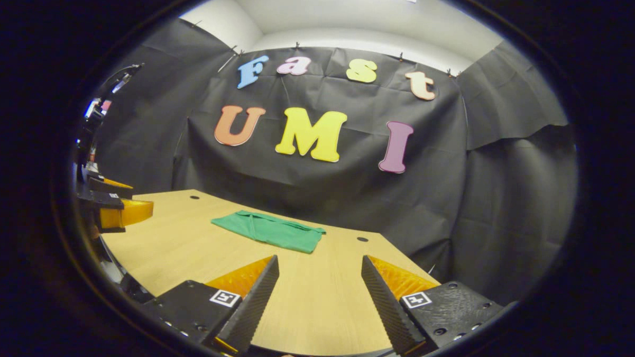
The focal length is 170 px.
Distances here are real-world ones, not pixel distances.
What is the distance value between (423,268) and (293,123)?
4.003 feet

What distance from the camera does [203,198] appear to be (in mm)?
763

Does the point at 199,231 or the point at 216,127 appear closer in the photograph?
the point at 199,231

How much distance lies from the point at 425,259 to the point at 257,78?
1.695m

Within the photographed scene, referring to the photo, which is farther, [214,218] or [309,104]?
[309,104]

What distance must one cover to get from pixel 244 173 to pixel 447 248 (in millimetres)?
1251

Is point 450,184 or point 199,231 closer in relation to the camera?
point 199,231

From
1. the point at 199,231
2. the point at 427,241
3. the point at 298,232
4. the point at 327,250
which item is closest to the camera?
the point at 199,231

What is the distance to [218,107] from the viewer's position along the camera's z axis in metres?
0.898

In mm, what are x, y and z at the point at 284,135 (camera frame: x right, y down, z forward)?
(-182, -265, 881)

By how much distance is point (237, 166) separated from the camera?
2.840 feet

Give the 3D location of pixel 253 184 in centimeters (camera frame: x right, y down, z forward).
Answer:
(-35.1, 3.7, 87.9)

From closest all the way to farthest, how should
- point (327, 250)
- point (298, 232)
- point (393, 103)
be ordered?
point (327, 250) < point (298, 232) < point (393, 103)

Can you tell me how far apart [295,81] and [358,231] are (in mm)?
1078

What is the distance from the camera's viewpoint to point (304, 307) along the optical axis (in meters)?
0.236

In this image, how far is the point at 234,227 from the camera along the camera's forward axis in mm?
522

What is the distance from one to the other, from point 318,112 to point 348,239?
75.4cm

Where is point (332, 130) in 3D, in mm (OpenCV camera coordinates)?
(77, -285, 858)

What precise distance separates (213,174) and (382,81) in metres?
1.242

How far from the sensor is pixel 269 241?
49.6cm

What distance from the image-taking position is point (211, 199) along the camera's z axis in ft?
2.623

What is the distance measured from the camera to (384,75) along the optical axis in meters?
0.860

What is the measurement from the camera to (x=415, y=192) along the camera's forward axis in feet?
2.629
